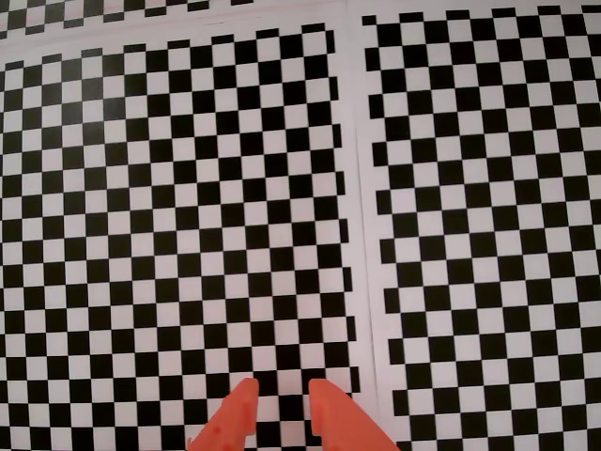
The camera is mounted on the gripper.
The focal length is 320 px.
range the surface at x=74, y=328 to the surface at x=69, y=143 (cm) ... 5.2
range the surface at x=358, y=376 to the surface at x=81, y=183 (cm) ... 9.3
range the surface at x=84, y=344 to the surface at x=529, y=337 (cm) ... 11.8
